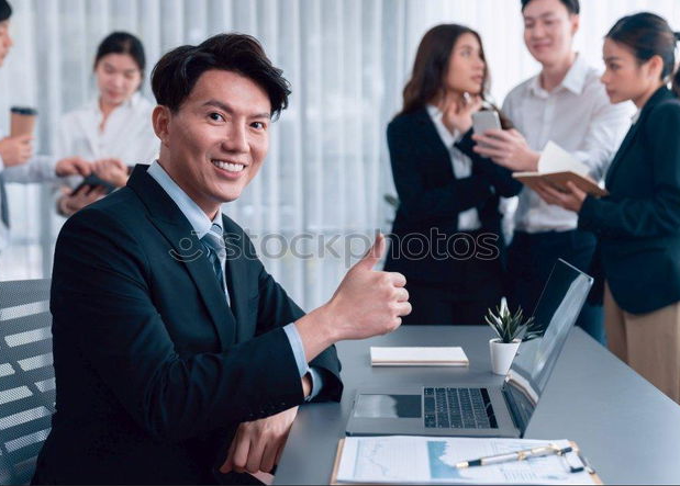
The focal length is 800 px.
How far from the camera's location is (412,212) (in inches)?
115

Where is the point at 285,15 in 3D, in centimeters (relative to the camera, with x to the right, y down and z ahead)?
(-28, -115, 401)

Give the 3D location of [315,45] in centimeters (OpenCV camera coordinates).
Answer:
(-12, -100, 403)

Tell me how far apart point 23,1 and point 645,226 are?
300 cm

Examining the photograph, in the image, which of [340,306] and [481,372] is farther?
[481,372]

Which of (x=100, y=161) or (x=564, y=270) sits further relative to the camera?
(x=100, y=161)

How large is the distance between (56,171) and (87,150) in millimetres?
274

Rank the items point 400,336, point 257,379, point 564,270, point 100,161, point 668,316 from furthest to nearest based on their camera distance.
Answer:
point 100,161 > point 668,316 > point 400,336 > point 564,270 > point 257,379

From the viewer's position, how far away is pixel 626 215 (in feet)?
8.40

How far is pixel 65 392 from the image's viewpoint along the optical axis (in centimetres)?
133

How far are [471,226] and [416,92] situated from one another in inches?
21.6

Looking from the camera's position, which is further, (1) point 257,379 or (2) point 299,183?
(2) point 299,183

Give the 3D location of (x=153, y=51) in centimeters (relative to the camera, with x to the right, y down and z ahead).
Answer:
(-92, -95, 393)

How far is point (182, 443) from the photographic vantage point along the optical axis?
1.34m

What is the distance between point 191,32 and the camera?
396cm

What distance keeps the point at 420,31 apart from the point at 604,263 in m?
1.84

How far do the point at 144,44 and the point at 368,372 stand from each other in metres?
2.76

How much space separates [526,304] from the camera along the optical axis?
117 inches

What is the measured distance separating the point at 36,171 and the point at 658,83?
2556 mm

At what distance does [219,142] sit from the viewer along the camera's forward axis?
1.47 m

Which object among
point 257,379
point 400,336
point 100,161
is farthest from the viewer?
point 100,161

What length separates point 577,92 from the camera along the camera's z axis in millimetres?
3110

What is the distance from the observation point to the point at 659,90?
8.57 feet
